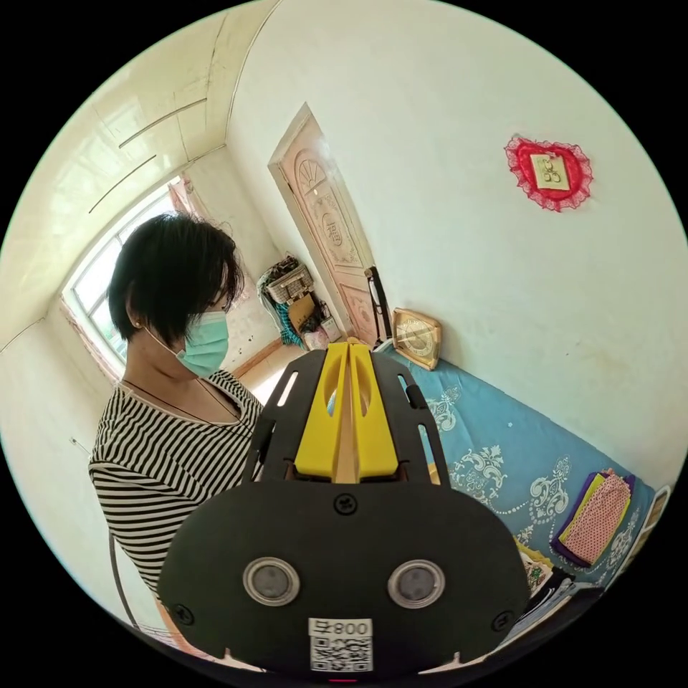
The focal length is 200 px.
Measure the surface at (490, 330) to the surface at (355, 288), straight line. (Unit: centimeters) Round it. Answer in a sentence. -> The estimated distance from the surface at (355, 288) to the surface at (490, 330) is 142 centimetres.
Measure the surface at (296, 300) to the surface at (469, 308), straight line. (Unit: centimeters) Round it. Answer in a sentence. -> The estimated distance from the surface at (469, 308) to the surface at (296, 300) is 225 centimetres.
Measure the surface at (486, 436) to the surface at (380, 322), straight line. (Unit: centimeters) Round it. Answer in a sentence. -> The estimated distance from the surface at (380, 322) to the surface at (486, 436) is 136 centimetres.
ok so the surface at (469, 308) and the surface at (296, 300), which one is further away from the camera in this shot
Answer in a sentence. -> Between the surface at (469, 308) and the surface at (296, 300), the greater distance from the camera belongs to the surface at (296, 300).
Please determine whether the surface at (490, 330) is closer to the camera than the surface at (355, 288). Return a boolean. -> true
